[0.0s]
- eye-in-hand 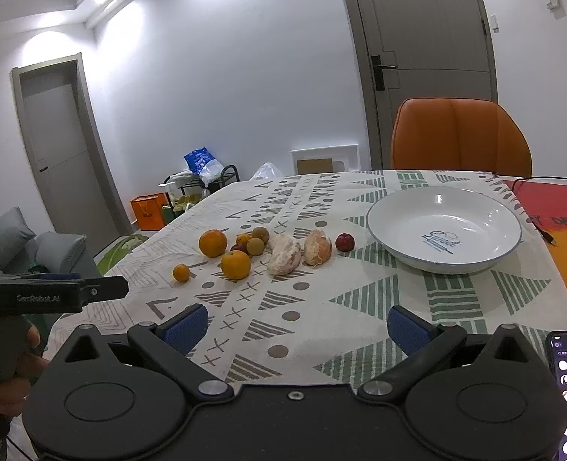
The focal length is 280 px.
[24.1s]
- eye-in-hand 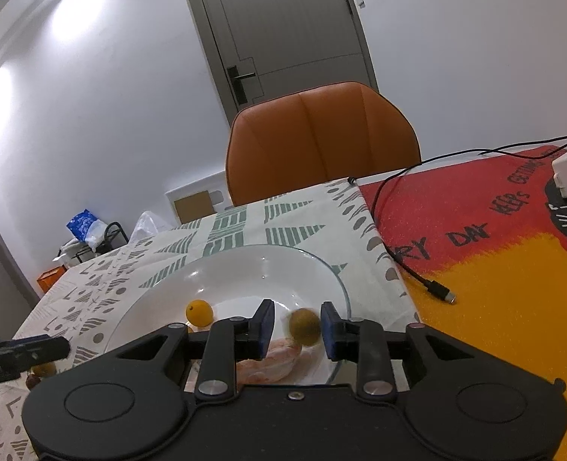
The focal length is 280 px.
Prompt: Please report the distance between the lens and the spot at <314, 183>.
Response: 0.710 m

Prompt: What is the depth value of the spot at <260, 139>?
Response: 0.659 m

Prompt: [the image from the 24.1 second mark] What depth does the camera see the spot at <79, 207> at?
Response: 1.716 m

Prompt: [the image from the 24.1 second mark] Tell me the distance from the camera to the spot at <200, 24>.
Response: 1.244 m

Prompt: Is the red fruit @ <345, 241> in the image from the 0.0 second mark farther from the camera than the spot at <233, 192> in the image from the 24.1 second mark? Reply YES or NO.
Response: NO

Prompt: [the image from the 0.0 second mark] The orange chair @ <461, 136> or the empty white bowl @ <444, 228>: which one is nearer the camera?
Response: the empty white bowl

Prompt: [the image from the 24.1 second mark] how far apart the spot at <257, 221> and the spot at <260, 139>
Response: 0.329 m

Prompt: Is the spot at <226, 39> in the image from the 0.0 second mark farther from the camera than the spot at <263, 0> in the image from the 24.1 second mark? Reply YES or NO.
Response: YES

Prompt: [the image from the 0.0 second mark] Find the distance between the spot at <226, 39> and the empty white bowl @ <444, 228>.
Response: 1.989 m

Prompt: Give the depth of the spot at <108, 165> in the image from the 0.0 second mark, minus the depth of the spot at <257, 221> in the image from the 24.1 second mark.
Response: 2.007 m

